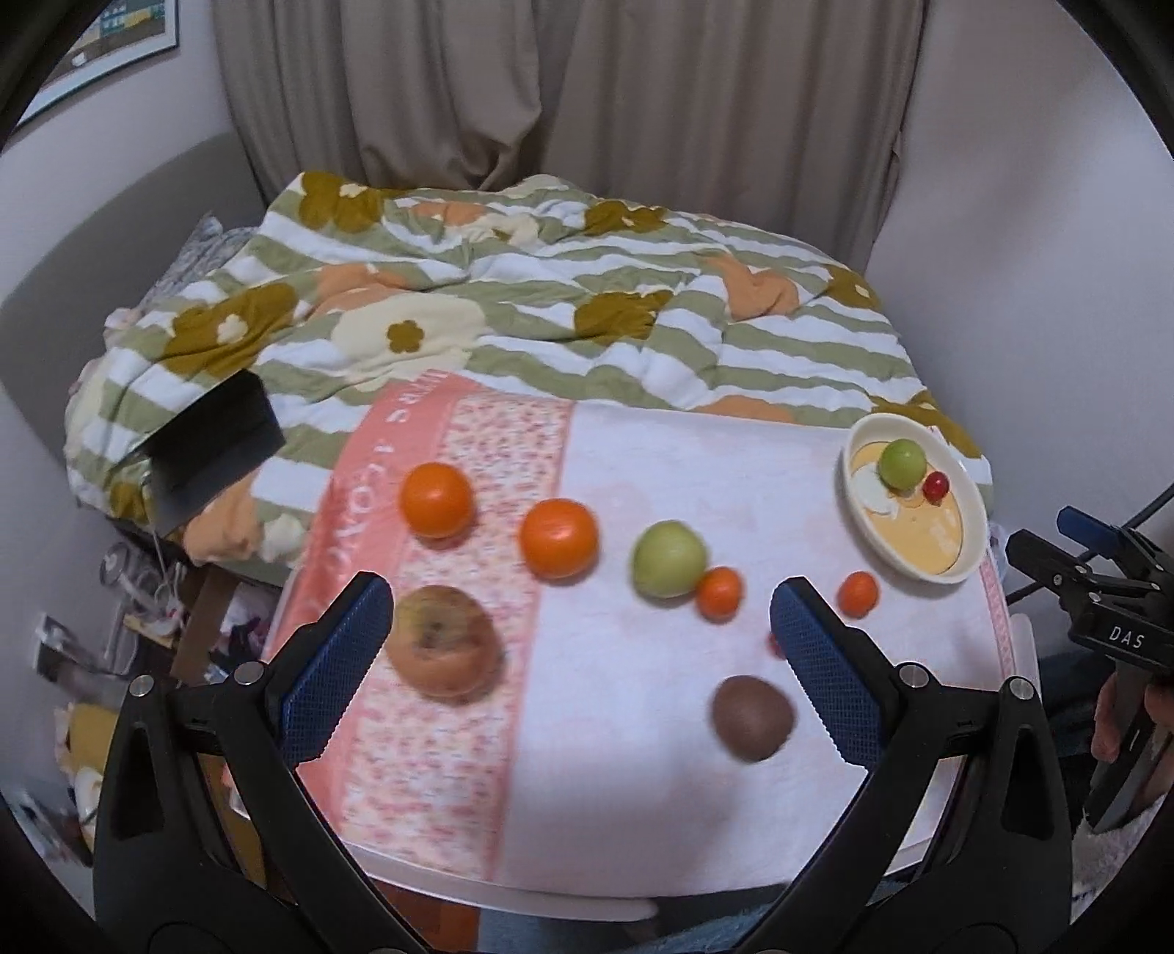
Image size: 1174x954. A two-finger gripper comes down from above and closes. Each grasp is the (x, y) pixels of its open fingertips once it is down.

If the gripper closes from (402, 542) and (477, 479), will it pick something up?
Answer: Yes

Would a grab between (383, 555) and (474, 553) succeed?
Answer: No

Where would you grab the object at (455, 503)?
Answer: [[393, 528], [487, 492]]

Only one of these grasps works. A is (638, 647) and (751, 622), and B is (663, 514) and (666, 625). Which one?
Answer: B

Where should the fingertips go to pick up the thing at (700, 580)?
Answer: [[624, 587], [734, 565]]

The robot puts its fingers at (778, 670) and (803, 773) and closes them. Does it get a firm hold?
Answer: No

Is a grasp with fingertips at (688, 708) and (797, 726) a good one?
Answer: Yes

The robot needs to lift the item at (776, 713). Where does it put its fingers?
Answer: [[734, 664], [754, 773]]

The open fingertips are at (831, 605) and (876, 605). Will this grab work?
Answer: Yes

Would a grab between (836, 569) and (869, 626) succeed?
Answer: Yes

